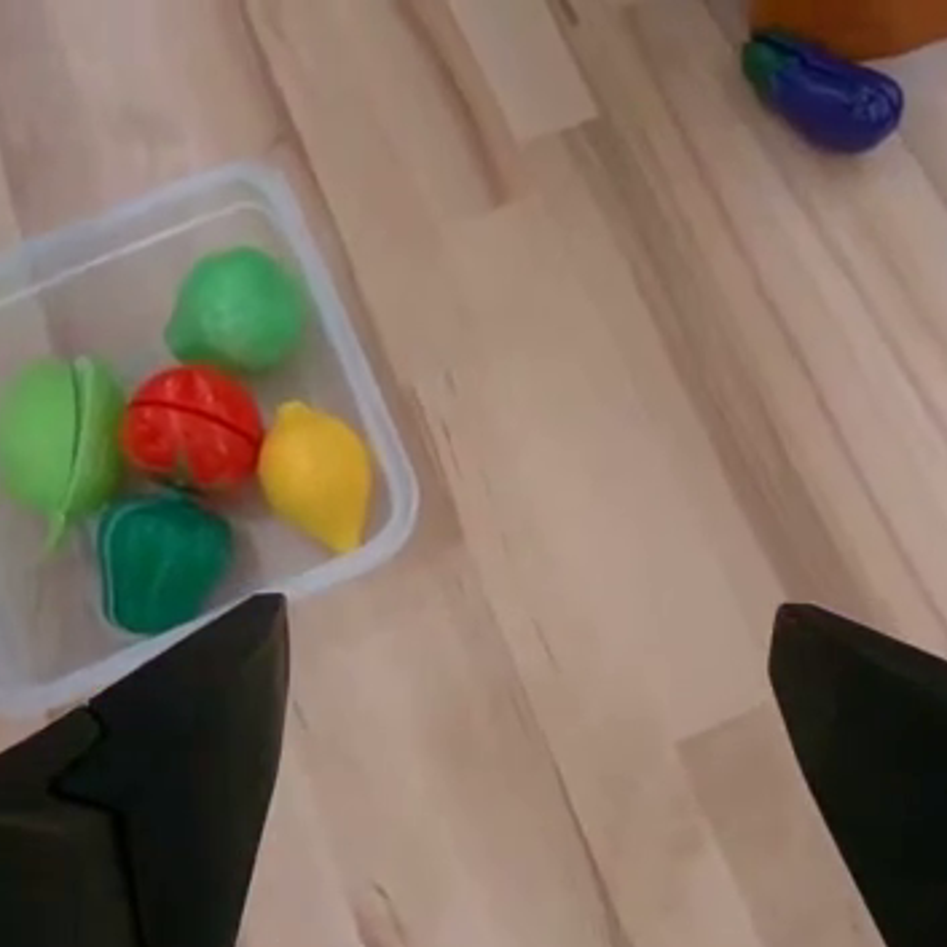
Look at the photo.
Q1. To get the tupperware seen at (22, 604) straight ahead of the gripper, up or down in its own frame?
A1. down

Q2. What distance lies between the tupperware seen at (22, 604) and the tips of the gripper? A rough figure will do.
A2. 32 centimeters

